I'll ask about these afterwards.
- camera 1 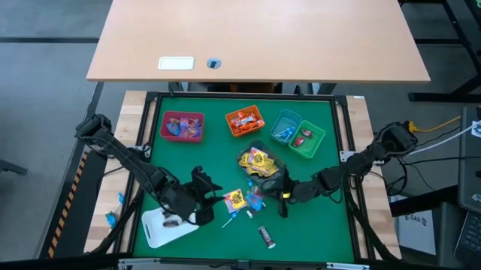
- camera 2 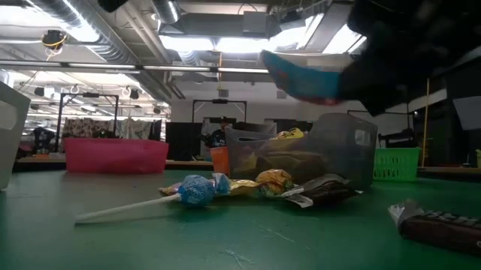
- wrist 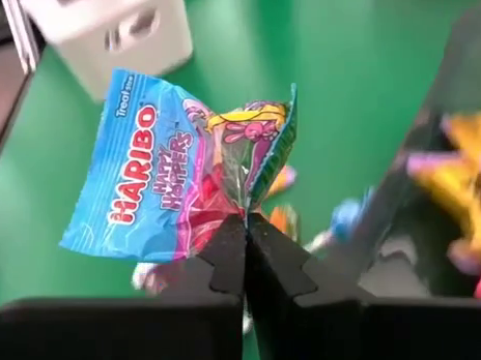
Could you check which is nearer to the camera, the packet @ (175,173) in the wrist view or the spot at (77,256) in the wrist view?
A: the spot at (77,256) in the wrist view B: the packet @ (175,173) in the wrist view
B
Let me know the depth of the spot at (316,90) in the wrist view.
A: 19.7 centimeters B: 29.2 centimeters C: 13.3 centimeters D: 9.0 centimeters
B
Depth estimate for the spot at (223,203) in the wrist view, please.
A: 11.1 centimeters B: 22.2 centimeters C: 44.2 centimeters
A
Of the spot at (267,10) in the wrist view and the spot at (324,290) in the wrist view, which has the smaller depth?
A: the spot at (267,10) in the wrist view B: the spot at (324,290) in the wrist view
B
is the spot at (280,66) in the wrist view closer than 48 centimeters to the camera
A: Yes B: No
A
